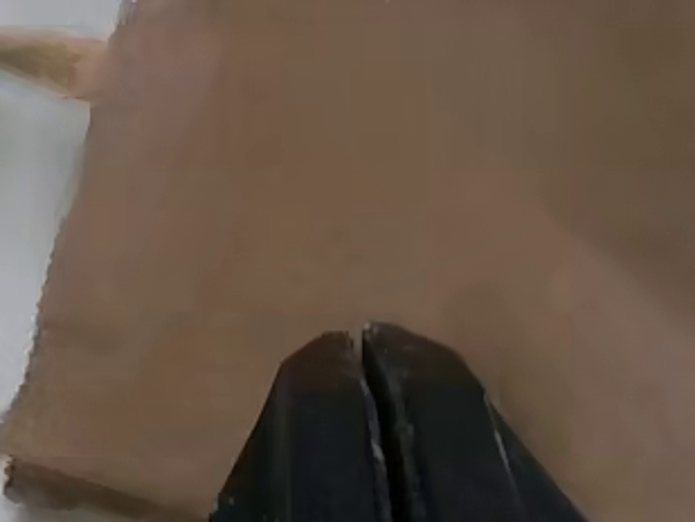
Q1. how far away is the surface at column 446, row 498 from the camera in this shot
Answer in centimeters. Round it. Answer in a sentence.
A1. The camera is 7cm from the surface at column 446, row 498.

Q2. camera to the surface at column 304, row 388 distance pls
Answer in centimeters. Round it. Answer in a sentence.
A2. It's about 8cm away.

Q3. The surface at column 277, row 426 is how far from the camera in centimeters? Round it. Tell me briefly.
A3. Close to 7cm.

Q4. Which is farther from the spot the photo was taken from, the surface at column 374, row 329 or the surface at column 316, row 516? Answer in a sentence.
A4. The surface at column 374, row 329, it's more distant.

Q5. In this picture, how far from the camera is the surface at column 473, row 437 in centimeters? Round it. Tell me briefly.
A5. Looks like 7cm.

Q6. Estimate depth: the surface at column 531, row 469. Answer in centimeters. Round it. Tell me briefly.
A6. About 7cm.

